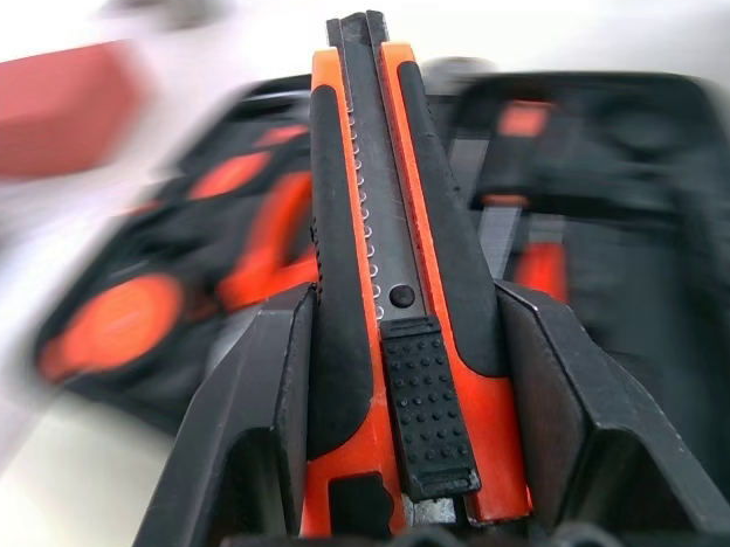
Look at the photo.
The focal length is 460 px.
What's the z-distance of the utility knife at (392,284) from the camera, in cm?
9.1

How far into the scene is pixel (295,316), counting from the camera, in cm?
7.7

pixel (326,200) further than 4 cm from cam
yes

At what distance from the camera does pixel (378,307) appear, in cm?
8.8

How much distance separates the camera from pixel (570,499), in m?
0.061

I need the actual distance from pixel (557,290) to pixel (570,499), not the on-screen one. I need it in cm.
12.1

